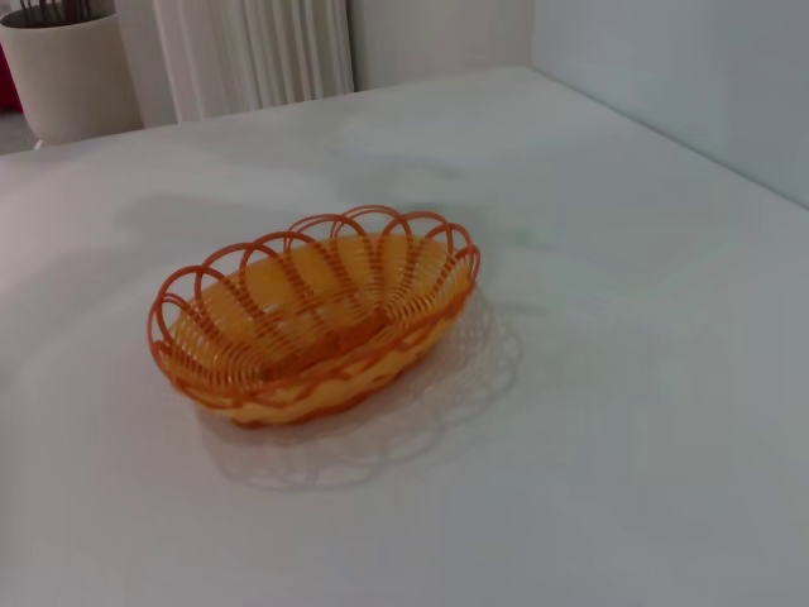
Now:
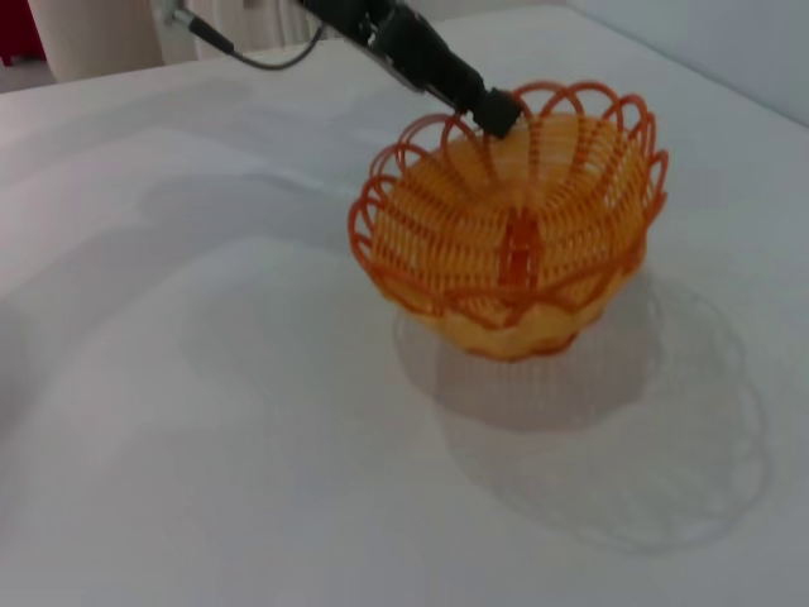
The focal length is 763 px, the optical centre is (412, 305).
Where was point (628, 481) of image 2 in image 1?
[595, 532]
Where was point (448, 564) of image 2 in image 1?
out of view
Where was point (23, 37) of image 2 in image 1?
[0, 91]
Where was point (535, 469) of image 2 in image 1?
[507, 523]
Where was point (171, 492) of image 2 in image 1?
[158, 555]
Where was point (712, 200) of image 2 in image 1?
[670, 256]
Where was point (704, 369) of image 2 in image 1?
[665, 422]
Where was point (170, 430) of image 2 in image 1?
[156, 493]
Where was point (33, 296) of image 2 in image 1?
[20, 362]
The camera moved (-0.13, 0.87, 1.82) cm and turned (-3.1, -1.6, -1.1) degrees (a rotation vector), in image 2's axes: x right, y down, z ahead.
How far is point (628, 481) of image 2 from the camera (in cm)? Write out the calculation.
Match in image 1: (595, 532)
Lens distortion: small
Corrected for the turn = (595, 532) rotated by (3.1, 1.6, 1.1) degrees = (611, 493)
Disparity in x = 611 - 628 = -17 px
Pixels from centre = 611 - 412 = 199 px
Depth = (focal length * move right - pixels from centre * move ahead) / disparity = (763 * (-0.13) - 199 * 1.82) / (-17) = (-99.19 - 362.18) / (-17) = -461.37 / (-17) = 27.1 cm
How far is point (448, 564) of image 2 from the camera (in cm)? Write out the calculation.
Match in image 1: out of view, so can't triangulate
Depth ≈ 25.3 cm
